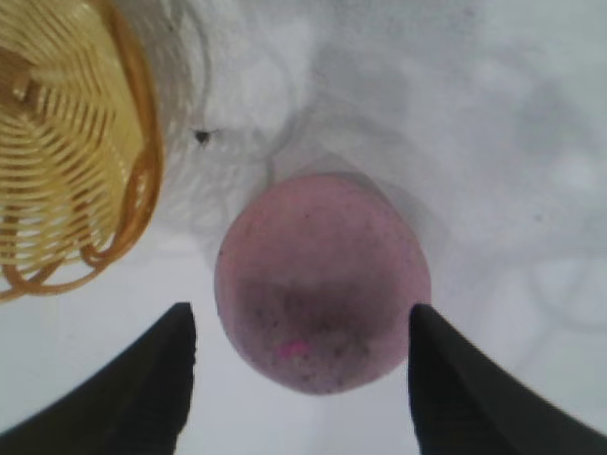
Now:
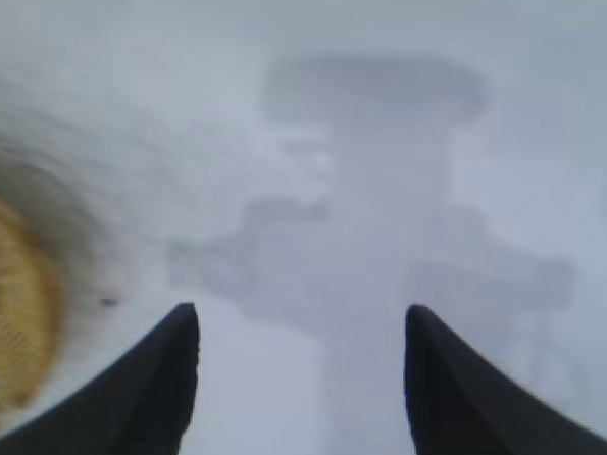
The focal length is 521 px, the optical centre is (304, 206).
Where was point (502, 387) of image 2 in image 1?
on the gripper
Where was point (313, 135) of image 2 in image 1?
out of view
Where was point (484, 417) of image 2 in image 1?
on the gripper
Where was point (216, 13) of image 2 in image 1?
out of view
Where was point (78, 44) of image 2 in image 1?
out of view
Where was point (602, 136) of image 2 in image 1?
out of view
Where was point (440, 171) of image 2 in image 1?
out of view
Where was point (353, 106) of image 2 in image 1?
out of view
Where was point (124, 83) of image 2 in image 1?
out of view
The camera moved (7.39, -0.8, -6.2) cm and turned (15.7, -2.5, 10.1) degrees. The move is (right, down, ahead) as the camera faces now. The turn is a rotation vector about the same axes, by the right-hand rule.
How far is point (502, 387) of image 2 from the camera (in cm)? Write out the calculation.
Match in image 1: it moves with the camera, so can't triangulate
Depth: about 8.6 cm
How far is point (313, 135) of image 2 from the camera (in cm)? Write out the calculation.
Match in image 1: out of view, so can't triangulate
Depth: about 22.6 cm
